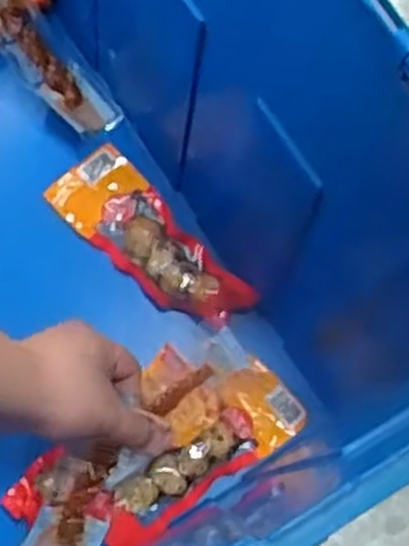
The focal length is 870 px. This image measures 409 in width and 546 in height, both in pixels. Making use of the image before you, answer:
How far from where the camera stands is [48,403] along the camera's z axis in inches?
18.44

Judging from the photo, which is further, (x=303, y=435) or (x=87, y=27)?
(x=87, y=27)

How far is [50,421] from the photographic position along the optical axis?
48.2 centimetres

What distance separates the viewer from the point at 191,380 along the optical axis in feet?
1.931

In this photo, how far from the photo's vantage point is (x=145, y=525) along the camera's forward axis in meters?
0.589

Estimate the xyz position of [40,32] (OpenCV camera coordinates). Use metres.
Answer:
(-0.131, -0.188, 0.718)

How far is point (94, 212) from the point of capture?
26.48 inches

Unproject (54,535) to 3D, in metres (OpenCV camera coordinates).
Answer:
(-0.103, 0.180, 0.577)

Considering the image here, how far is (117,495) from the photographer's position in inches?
23.35

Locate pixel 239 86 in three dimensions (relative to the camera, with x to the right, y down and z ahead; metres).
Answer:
(0.023, -0.124, 0.619)

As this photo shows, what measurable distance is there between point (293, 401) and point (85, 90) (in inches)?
11.45

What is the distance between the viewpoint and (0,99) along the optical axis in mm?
710

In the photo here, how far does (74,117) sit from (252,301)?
19.9 cm

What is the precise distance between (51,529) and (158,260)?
0.689ft

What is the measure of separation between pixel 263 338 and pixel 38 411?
244mm

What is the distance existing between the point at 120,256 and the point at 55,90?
0.138 meters

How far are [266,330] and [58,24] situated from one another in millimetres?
292

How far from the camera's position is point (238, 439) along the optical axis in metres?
0.628

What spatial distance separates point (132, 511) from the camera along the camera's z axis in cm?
59.1
